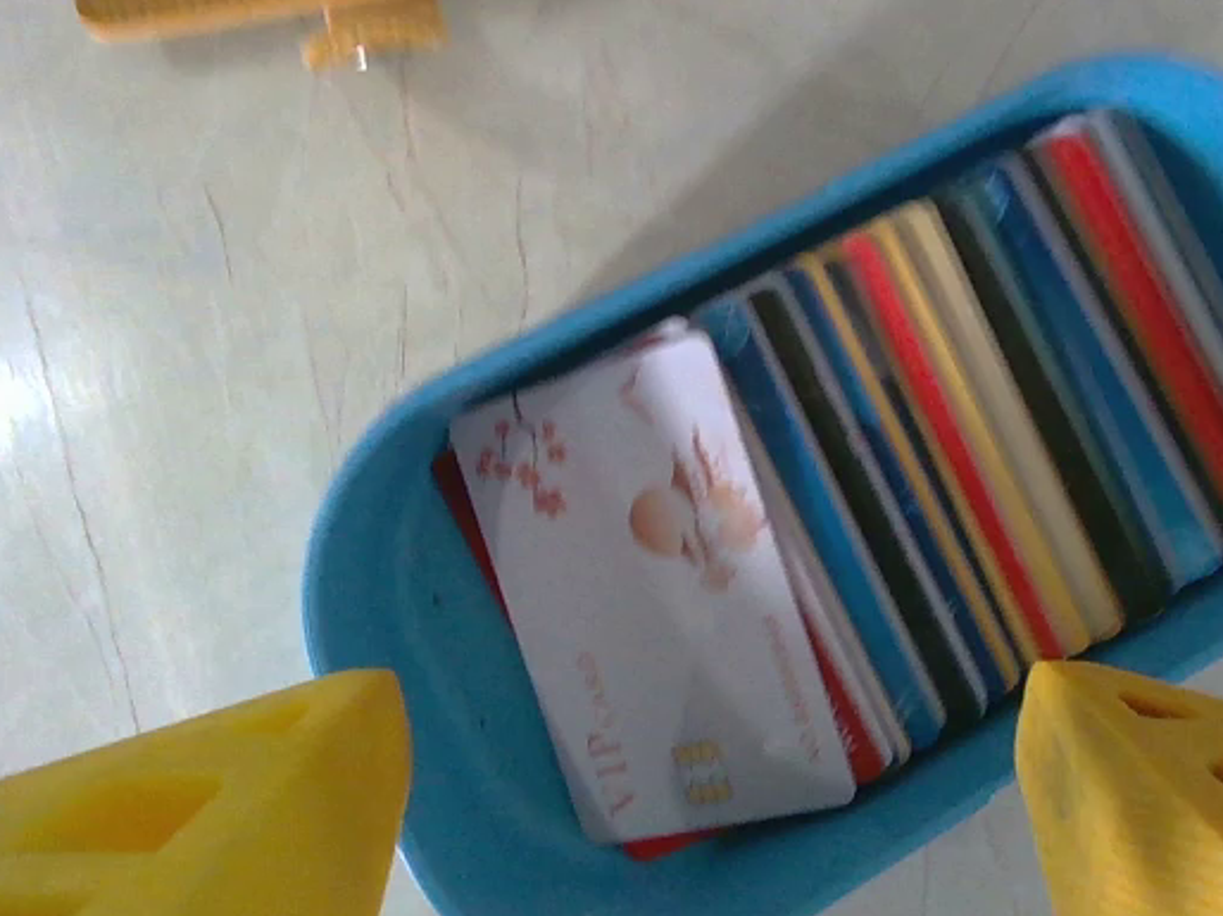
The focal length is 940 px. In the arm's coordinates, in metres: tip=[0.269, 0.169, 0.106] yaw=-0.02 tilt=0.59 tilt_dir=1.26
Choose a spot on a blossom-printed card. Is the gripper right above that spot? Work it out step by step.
Blossom-printed card: pixel (610, 484)
Where the gripper would land: (632, 608)
Offset right in the picture ≈ -0.004 m
Offset up in the picture ≈ 0.022 m
Picture right, in the arm's axes = (cos(yaw), sin(yaw)) = (cos(-0.02), sin(-0.02)) = (1.000, -0.020)
Picture up, in the arm's axes = (-sin(yaw), cos(yaw)) = (0.020, 1.000)
Move = offset right × picture right + offset up × picture up = -0.004 × (1.000, -0.020) + 0.022 × (0.020, 1.000) = (-0.004, 0.022) m
Goal = tip + move = (0.269, 0.169) + (-0.004, 0.022) = (0.265, 0.191) m
Length of the move = √((-0.004)² + 0.022²) = 0.022 m
Lined up (within 0.02 m)? 0.022 ≥ 0.02, so no
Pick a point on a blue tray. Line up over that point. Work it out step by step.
Blue tray: pixel (496, 848)
Where the gripper would land: (632, 608)
Offset right in the picture ≈ -0.024 m
Offset up in the picture ≈ -0.038 m
Picture right, in the arm's axes = (cos(yaw), sin(yaw)) = (cos(-0.02), sin(-0.02)) = (1.000, -0.020)
Picture up, in the arm's axes = (-sin(yaw), cos(yaw)) = (0.020, 1.000)
Move = offset right × picture right + offset up × picture up = -0.024 × (1.000, -0.020) + (-0.038) × (0.020, 1.000) = (-0.025, -0.038) m
Goal = tip + move = (0.269, 0.169) + (-0.025, -0.038) = (0.244, 0.131) m
Length of the move = √((-0.025)² + (-0.038)²) = 0.045 m
Lined up before the move (within 0.02 m)? 0.045 ≥ 0.02, so no
